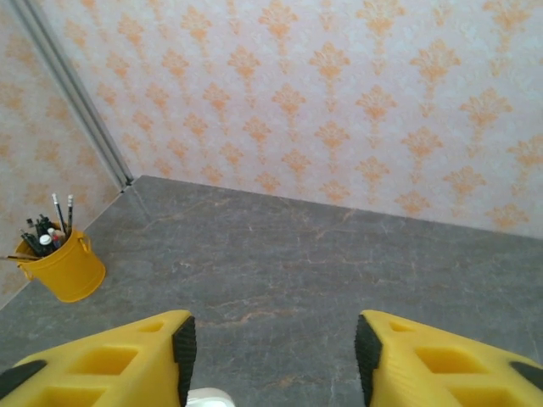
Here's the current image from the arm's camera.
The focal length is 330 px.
- From the camera's point of view, is the point at x=325, y=286 or the point at x=137, y=118 farther away? Use a full sentence.
- Between the point at x=137, y=118 and the point at x=325, y=286, the greater distance from the camera belongs to the point at x=137, y=118.
- Which is farther from the spot the photo was taken from, the point at x=369, y=119 or the point at x=320, y=175? Use a full sentence.
- Comparing the point at x=369, y=119 with the point at x=320, y=175, the object at greater depth is the point at x=320, y=175.
- The point at x=73, y=264 is how far from the camera (cm)? Round it. Use a full sentence.
- The distance between the lens and the point at x=73, y=264 is 55 centimetres.
- Work out how far the point at x=295, y=57 is from the camera's viewpoint. Measure in cm. Round it. Use a full sentence.
- From the lens, the point at x=295, y=57 is about 50 centimetres away.
- Checking: how far is the point at x=80, y=111 from my camera right now (cm)? Round it. Use a full sentence.
- The range from the camera to the point at x=80, y=111 is 75 centimetres.
- Straight-line distance, the point at x=325, y=286 to the point at x=80, y=111 (cm)? Round it. Use a full sentence.
- The segment joining the point at x=325, y=286 and the point at x=80, y=111 has a length of 66 centimetres.
